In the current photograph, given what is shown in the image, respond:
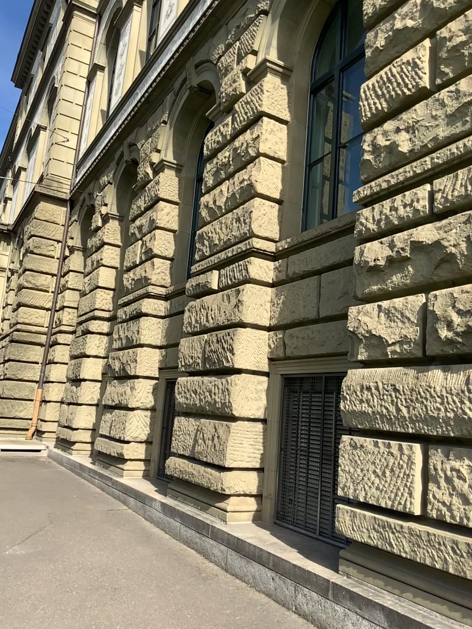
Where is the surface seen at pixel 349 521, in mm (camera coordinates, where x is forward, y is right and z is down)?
(3783, 823, 1539)

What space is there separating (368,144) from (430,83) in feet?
2.21

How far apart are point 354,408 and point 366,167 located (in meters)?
2.01

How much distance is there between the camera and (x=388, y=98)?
432 cm

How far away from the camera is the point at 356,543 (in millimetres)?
3717

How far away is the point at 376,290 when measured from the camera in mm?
4043

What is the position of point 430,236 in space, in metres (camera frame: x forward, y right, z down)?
(3.65, 1.36, -0.50)

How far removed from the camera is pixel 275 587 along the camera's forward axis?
4.18 meters

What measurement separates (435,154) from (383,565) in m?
2.87

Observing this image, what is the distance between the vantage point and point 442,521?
3172mm

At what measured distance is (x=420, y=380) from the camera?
11.4 feet

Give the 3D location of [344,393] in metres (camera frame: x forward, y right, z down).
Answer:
(4.09, 0.85, 0.67)

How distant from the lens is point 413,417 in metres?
3.46

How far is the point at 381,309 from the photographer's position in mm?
3900

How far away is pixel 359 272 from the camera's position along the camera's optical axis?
167 inches
